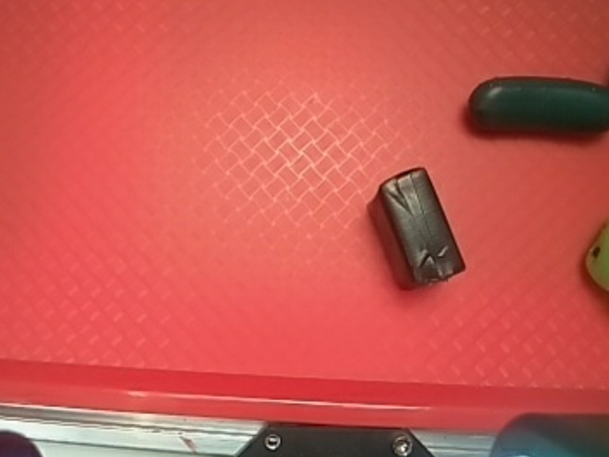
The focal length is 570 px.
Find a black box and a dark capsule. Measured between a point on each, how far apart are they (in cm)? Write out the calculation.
Black box: at (419, 225), depth ≈ 23.0 cm
Dark capsule: at (547, 104), depth ≈ 25.0 cm
Offset in the image plane ≈ 8.5 cm
Depth offset = 25.0 − 23.0 = 2.0 cm
Distance = √(offset in the image plane² + depth offset²) = √(8.5² + 2.0²) = 8.7 cm
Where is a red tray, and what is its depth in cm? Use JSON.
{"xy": [160, 376], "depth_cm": 26.9}
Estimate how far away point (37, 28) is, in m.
0.282
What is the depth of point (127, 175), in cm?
27.8
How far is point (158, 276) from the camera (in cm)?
27.5
